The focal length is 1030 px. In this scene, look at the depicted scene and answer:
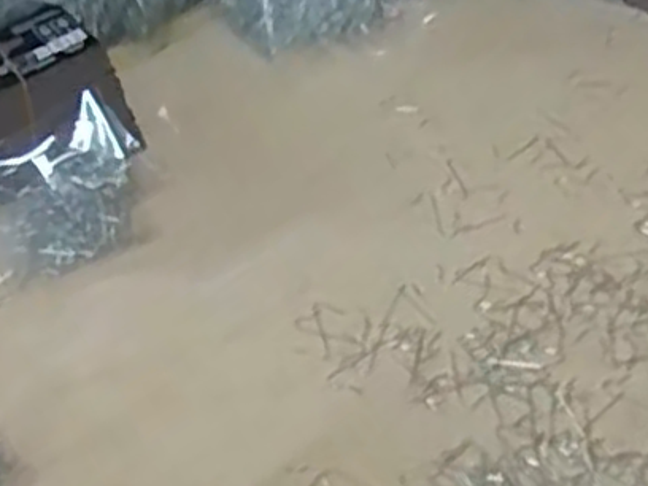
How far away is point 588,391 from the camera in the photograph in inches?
18.14

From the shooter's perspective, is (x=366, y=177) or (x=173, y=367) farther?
(x=366, y=177)

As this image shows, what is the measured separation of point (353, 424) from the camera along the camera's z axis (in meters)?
0.444

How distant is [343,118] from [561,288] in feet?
0.571

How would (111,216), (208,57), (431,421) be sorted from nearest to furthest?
(431,421)
(111,216)
(208,57)

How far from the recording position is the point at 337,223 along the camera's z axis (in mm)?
533

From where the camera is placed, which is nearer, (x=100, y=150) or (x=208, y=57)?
(x=100, y=150)

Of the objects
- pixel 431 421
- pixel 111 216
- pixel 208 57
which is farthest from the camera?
pixel 208 57

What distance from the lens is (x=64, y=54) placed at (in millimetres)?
532

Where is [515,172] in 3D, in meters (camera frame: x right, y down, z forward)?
(0.104, -0.039, 0.576)

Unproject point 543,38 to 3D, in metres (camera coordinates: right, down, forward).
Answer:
(0.143, -0.134, 0.683)

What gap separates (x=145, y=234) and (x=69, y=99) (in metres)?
0.082

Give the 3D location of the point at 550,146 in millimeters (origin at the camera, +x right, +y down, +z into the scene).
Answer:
(126, -55, 590)

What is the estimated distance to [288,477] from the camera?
42.2 centimetres

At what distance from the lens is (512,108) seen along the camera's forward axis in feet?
2.025

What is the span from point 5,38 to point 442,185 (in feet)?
0.806

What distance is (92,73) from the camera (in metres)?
0.540

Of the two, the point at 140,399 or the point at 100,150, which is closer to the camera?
the point at 140,399

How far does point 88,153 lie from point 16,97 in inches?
1.83

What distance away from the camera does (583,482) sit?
1.401 feet

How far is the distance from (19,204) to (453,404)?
0.768 ft

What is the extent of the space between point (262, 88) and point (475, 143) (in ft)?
0.445

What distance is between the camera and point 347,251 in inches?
20.28
